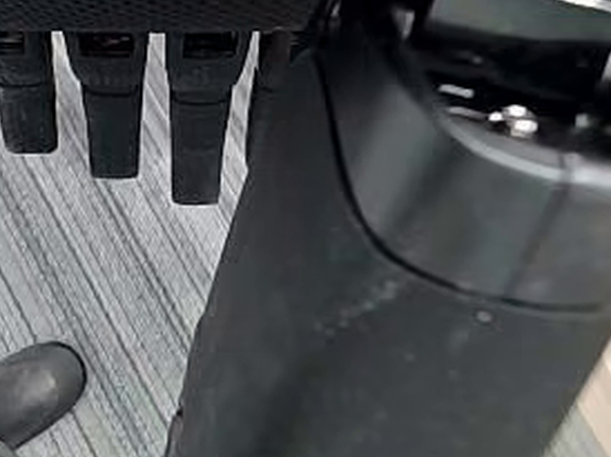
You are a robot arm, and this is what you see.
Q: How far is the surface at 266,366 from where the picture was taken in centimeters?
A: 7.3cm
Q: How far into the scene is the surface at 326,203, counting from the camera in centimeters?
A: 6.0cm
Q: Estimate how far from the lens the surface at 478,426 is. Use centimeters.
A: 7.0cm
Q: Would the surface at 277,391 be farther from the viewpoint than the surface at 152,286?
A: nope
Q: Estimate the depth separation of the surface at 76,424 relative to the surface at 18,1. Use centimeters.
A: 44.6cm
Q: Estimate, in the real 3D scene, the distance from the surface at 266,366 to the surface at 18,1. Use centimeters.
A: 4.9cm
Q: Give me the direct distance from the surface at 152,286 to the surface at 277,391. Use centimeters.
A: 48.1cm
